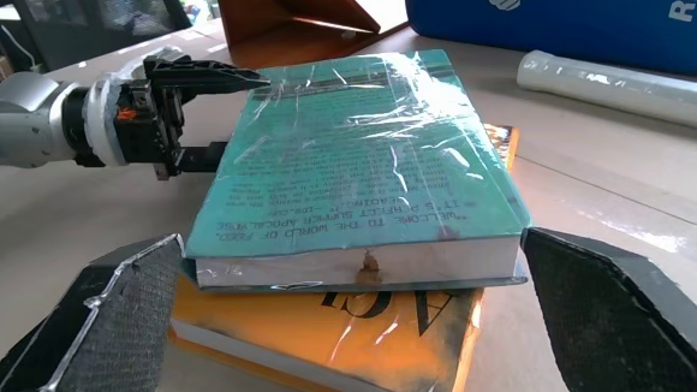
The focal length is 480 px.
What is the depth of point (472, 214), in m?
0.21
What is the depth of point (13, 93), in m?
0.32
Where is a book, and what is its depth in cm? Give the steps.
Position in the image: (362, 179)
Edge pixels: (216, 179), (505, 166)
Span in the image = √((505 − 216)² + (179 − 166)²) = 289 px
Actual span ≈ 15.2 cm
Distance = focal length × actual span / span in the image = 480 × 15.2 / 289 = 25.2 cm
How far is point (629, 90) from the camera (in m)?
0.36
